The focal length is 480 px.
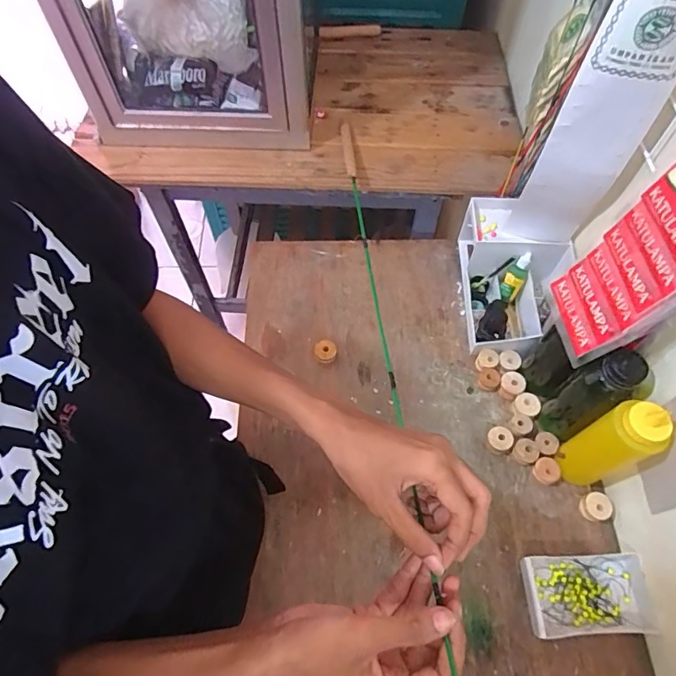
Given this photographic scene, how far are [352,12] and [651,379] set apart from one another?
88.2 cm

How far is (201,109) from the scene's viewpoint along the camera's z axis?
778mm

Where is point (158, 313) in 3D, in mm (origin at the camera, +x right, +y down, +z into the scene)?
(-163, -22, 437)

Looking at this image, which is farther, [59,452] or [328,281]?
[328,281]

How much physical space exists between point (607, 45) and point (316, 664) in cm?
57.6

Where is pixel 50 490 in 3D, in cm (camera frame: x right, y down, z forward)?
(-15.5, 8.3, 26.1)

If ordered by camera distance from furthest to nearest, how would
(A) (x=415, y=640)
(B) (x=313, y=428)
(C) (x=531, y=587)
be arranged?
(C) (x=531, y=587) > (B) (x=313, y=428) > (A) (x=415, y=640)

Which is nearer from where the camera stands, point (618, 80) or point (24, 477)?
point (24, 477)

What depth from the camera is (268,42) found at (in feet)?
2.23

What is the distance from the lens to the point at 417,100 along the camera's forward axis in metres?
0.90

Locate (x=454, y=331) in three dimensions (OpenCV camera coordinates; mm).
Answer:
(181, -10, 749)

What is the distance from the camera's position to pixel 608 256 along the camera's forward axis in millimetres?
513

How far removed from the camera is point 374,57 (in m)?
0.96

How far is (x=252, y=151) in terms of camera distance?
0.83 m

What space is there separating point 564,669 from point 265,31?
0.88m

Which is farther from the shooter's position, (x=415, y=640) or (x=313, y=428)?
(x=313, y=428)

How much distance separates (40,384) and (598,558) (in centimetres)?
63.3

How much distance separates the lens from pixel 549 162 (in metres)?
0.59

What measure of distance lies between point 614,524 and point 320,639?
0.46 meters

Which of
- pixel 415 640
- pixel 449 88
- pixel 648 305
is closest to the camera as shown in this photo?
pixel 415 640

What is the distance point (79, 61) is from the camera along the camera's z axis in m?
0.72

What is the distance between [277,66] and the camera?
28.00 inches

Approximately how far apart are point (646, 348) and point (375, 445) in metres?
0.36
